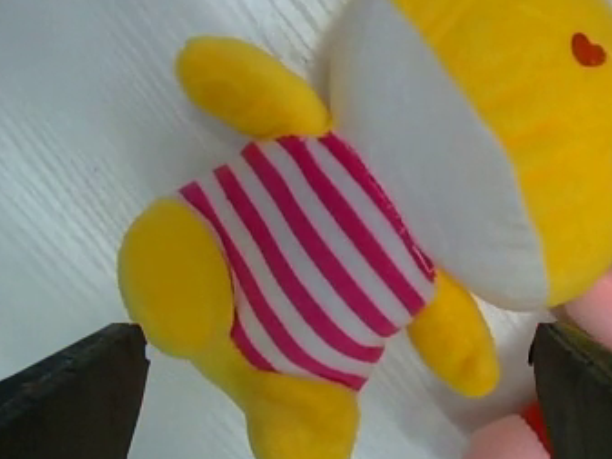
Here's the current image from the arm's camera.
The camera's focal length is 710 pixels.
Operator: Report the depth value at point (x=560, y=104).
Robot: 18.5 centimetres
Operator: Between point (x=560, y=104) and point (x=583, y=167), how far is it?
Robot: 1.8 centimetres
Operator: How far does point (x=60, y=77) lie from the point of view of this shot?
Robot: 25.6 centimetres
